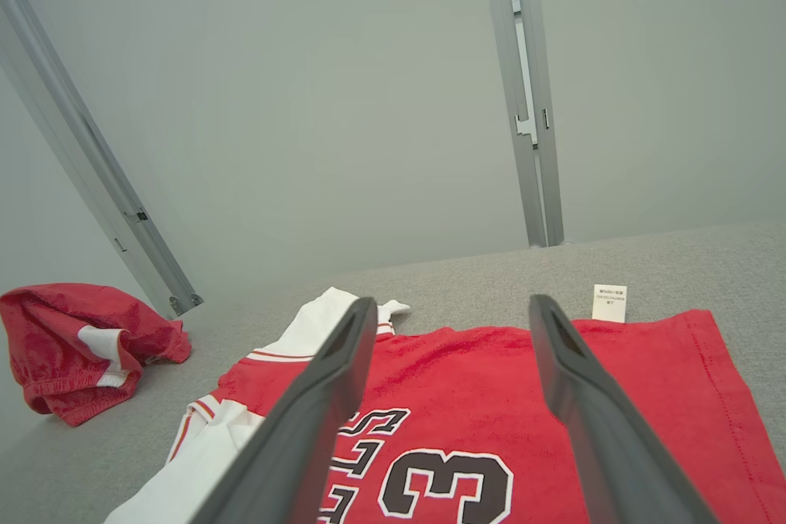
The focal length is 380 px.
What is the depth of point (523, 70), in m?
0.665
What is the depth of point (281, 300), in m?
0.552
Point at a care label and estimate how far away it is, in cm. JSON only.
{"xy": [610, 295], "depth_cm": 31.6}
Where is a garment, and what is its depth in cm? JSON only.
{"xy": [451, 481], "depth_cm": 23.2}
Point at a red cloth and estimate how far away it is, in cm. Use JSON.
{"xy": [77, 381], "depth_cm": 40.1}
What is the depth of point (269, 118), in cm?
80.5
